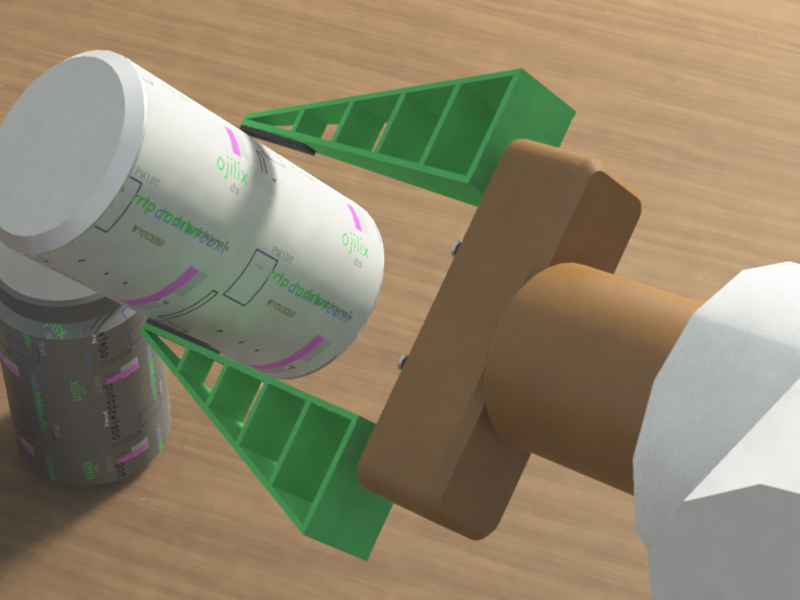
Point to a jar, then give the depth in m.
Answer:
(78,377), 0.869 m

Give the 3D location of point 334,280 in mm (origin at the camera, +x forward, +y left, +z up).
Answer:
(607, 21, 6)

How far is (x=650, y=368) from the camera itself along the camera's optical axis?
44.6cm

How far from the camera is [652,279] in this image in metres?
1.038

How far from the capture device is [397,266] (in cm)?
104.2

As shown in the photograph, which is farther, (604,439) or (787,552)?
(604,439)

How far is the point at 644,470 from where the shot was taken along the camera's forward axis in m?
0.426

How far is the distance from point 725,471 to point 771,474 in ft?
0.063

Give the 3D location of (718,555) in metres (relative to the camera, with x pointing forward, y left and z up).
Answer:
(0.382, -0.064, -0.051)

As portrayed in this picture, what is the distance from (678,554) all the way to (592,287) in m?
0.100

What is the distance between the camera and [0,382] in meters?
0.979

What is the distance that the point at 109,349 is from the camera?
863 mm

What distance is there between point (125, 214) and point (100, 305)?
12.08 inches

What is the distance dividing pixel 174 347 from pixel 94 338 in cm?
14.6

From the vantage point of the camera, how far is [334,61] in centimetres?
116.2

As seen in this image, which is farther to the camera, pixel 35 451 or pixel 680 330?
pixel 35 451

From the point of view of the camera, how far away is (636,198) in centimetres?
51.0

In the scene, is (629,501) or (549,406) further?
(629,501)
